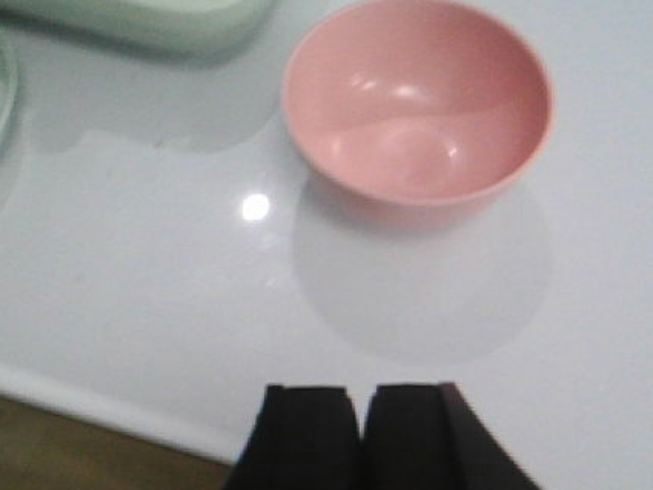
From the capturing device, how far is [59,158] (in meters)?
0.417

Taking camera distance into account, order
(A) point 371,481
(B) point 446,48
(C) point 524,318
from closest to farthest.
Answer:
(A) point 371,481
(C) point 524,318
(B) point 446,48

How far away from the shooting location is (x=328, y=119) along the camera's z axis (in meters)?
0.401

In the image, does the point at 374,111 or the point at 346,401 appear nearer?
the point at 346,401

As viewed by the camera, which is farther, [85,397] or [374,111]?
[374,111]

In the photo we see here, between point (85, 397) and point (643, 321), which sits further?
point (643, 321)

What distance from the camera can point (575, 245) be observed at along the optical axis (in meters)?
0.395

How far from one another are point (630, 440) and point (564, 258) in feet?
0.314

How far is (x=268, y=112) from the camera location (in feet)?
1.441

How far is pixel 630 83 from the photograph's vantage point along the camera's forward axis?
45.8 centimetres

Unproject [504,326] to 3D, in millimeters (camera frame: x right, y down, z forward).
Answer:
(88, 40, 371)

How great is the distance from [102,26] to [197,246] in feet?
0.453

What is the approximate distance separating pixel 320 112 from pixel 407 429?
0.309m

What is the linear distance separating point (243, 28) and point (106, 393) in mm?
211

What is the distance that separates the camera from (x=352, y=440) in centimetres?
9.8

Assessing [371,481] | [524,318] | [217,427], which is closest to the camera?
[371,481]

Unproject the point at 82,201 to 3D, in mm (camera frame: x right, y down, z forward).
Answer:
(-128, -23, 403)

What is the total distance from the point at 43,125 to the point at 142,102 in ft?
0.180

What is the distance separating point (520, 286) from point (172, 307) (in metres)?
0.174

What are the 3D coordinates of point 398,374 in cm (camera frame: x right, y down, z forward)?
(3.4, 6.1, 35.7)

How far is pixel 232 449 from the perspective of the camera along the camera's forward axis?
0.337 metres

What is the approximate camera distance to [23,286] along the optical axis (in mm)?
376

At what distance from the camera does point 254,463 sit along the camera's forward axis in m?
0.092
